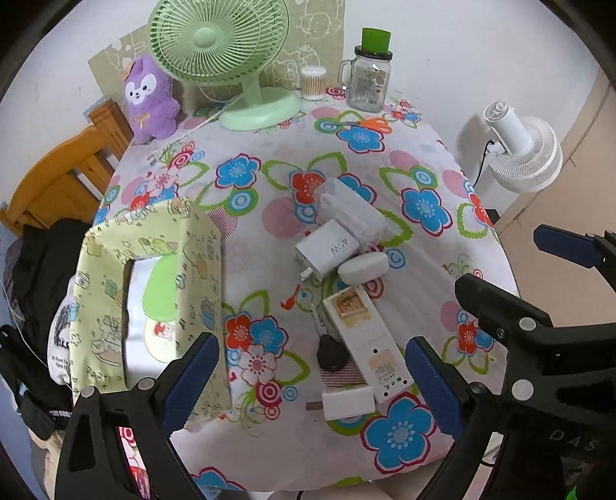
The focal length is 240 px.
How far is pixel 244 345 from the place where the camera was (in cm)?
23.7

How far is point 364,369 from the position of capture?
207 millimetres

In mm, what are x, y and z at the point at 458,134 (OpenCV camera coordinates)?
(513, -465, 604)

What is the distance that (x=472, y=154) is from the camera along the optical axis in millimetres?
680

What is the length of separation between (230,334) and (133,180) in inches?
14.81

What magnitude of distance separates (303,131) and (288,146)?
1.99 inches

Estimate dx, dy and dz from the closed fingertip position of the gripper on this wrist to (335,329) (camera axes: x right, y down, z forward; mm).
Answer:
(26, 30, 112)

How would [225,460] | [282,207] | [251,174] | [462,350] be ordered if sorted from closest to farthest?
[225,460] → [462,350] → [282,207] → [251,174]

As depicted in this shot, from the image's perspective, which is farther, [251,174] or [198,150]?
[198,150]

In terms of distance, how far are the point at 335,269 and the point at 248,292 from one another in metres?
0.102

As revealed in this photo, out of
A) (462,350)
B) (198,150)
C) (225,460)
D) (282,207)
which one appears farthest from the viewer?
(198,150)

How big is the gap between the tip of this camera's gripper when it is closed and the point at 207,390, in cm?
11.1

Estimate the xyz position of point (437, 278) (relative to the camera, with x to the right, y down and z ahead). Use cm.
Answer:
(15.6, 1.2, 26.1)

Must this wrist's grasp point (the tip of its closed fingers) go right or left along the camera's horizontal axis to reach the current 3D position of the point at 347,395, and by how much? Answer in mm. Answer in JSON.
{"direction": "right", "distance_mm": 33}

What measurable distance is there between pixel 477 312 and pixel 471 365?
7.94 inches

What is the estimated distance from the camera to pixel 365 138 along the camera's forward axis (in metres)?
0.365

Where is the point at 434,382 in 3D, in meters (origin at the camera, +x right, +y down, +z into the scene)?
(0.049, 0.045, 0.077)

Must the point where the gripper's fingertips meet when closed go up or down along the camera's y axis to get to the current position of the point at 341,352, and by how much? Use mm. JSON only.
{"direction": "down", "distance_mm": 50}

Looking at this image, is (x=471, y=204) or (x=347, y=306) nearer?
(x=347, y=306)

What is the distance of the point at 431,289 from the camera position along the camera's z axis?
0.841 ft

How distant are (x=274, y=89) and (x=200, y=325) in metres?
0.509

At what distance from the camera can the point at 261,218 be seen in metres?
0.298

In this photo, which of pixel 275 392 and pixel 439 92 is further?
pixel 439 92

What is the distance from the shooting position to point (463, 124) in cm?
56.1

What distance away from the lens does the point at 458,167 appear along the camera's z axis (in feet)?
1.129

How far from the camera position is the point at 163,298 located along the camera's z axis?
228 millimetres
